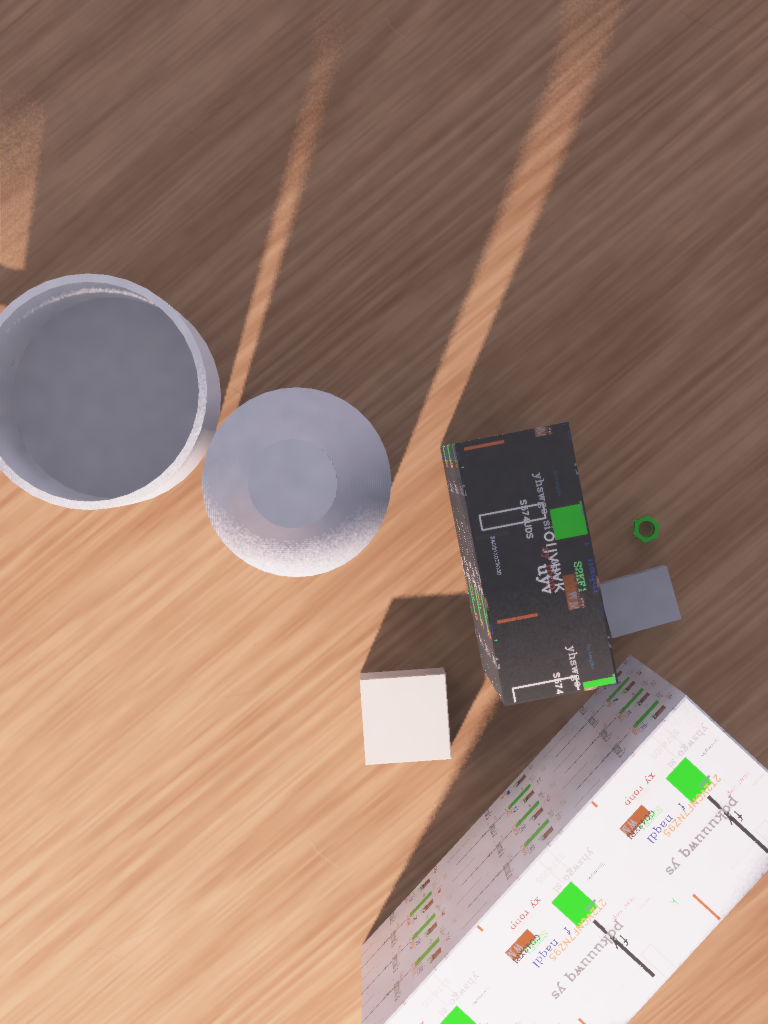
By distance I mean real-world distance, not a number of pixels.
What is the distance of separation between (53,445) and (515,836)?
0.260 meters

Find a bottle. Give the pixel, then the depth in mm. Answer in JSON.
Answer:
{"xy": [296, 482], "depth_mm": 1003}

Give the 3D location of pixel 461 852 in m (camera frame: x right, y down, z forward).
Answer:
(0.030, 0.133, 1.170)

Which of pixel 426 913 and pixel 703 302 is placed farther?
pixel 703 302

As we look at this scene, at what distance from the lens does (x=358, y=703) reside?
1.205 m

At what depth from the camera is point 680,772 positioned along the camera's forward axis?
0.995 metres

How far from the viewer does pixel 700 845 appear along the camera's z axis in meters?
0.996

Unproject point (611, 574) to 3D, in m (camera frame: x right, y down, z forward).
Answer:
(0.092, 0.025, 1.205)

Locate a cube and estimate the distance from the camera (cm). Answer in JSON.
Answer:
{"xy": [405, 716], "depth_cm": 117.1}

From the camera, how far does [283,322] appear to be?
1.202 meters

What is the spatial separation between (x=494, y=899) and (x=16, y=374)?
1.068ft

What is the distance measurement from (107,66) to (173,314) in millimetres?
154

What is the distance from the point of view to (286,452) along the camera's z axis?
1002 mm

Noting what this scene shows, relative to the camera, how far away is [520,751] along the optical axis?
1206 mm

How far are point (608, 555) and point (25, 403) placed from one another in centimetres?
24.2

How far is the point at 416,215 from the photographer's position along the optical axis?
47.31 inches

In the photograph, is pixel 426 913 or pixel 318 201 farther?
pixel 318 201

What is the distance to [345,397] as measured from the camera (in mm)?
1203

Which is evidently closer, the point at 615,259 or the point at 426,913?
the point at 426,913
